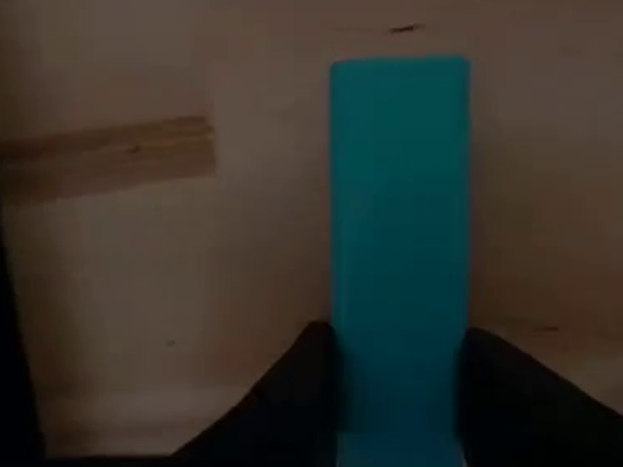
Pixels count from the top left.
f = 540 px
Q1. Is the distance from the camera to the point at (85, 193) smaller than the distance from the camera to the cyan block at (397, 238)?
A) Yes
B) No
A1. B

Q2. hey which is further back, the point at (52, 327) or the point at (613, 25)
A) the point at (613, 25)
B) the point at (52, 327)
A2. B

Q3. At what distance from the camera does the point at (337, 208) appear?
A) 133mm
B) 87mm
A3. B

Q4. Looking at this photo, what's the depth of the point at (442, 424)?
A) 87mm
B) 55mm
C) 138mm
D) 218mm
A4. A

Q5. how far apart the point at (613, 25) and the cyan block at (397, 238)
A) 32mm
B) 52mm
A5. B

